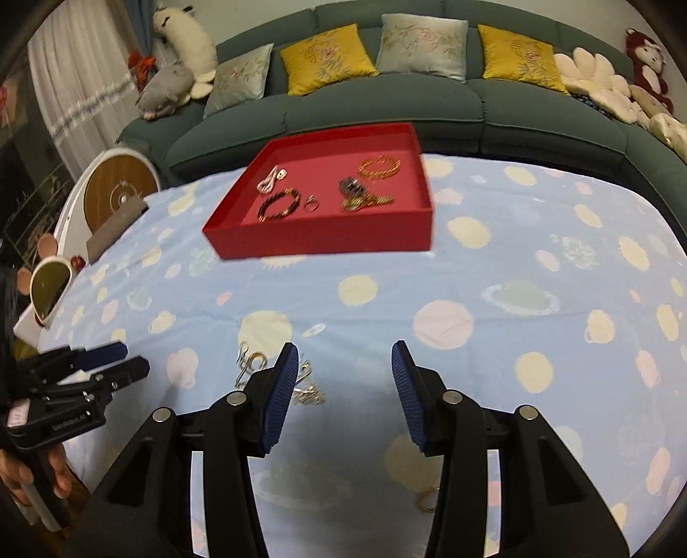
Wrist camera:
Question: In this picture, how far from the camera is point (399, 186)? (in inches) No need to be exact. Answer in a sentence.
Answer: Looking through the camera, point (399, 186) is about 13 inches away.

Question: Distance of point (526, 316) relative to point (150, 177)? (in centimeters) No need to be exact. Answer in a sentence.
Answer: The Euclidean distance from point (150, 177) to point (526, 316) measures 150 centimeters.

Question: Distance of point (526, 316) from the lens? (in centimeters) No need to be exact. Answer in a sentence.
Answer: From the viewpoint of this photo, point (526, 316) is 18 centimeters away.

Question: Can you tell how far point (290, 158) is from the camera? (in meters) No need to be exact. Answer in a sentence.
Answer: The estimated depth of point (290, 158) from the camera is 0.43 meters.

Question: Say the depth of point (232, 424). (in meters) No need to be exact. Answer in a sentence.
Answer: Point (232, 424) has a depth from the camera of 0.06 meters.

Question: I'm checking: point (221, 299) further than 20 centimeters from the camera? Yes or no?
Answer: yes

